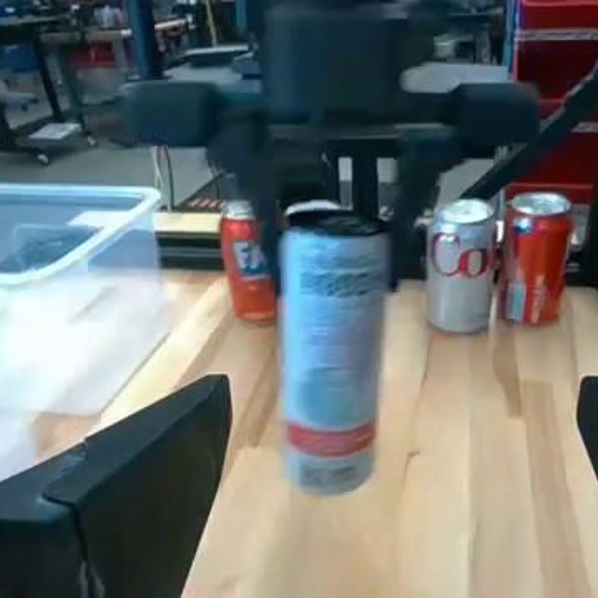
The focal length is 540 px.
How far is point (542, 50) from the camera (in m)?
2.17
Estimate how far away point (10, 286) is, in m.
0.36
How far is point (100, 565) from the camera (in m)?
0.06
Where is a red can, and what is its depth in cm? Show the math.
Location: (540, 225)
Endpoints: (527, 323), (542, 192)
Span in the image = sqrt((542 - 527)^2 + (323 - 192)^2) = 132 px
Actual span: about 12.8 cm
Distance from the camera = focal length * actual span / span in the image = 540 * 12.8 / 132 = 52.4 cm
